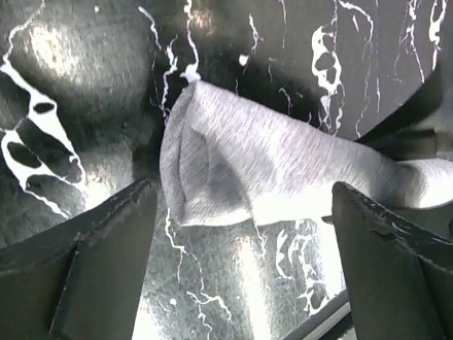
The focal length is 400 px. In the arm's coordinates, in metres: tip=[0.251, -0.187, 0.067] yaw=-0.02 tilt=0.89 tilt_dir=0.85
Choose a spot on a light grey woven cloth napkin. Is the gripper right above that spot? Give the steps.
Light grey woven cloth napkin: pixel (240, 161)
Going straight down, the gripper lands at: (194, 166)
Offset right in the image ≈ 0.013 m
Offset up in the image ≈ 0.003 m
Image right, in the arm's axes = (cos(yaw), sin(yaw)) = (cos(-0.02), sin(-0.02)) = (1.000, -0.020)
Image up, in the arm's axes = (-sin(yaw), cos(yaw)) = (0.020, 1.000)
Move = offset right * image right + offset up * image up = 0.013 * (1.000, -0.020) + 0.003 * (0.020, 1.000) = (0.013, 0.003) m
Target = tip + move = (0.251, -0.187) + (0.013, 0.003) = (0.264, -0.184) m
Length of the move = sqrt(0.013^2 + 0.003^2) = 0.013 m
Lined up (within 0.02 m)? 0.013 < 0.02, so yes
